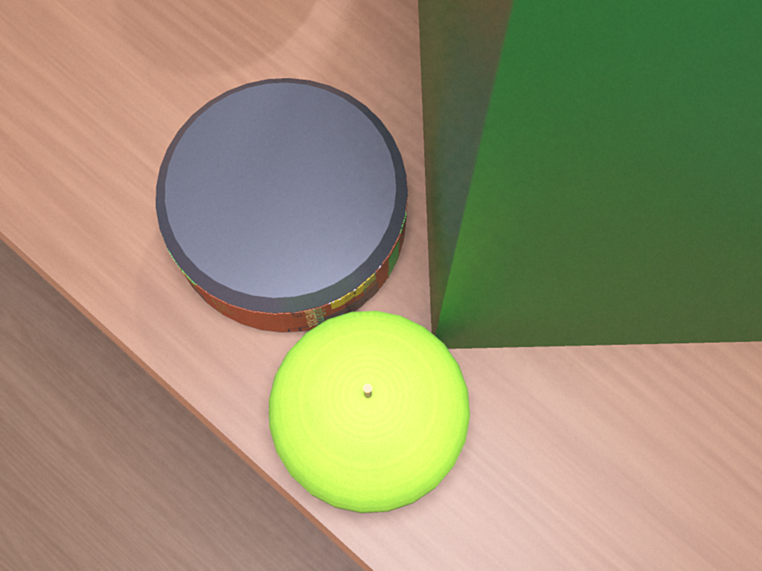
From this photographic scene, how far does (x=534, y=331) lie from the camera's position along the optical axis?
1.037 ft

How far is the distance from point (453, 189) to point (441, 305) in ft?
0.194

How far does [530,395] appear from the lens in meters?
0.334

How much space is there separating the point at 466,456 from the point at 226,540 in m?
0.627

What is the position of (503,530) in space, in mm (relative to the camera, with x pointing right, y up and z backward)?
(41, -82, -321)

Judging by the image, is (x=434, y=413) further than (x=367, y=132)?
No

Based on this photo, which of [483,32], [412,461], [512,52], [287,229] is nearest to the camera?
[512,52]

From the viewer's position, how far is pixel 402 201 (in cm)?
32.0

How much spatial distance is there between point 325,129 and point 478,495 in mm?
134

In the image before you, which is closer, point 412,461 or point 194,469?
point 412,461

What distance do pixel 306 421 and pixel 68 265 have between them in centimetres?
12.4

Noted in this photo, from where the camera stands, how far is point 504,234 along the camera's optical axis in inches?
8.77

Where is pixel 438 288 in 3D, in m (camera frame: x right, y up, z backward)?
(0.018, -0.001, -0.297)

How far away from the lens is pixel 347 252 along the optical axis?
312mm

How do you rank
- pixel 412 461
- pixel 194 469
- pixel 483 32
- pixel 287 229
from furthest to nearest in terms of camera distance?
1. pixel 194 469
2. pixel 287 229
3. pixel 412 461
4. pixel 483 32

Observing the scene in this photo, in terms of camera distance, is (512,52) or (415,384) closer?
(512,52)

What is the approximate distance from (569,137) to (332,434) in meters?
0.133

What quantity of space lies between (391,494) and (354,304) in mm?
74

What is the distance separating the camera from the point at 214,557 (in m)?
0.898

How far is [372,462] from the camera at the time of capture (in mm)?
275

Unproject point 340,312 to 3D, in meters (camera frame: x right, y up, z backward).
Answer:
(-0.014, -0.009, -0.329)

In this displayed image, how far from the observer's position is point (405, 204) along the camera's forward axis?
321 mm

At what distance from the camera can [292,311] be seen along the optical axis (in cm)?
31.1
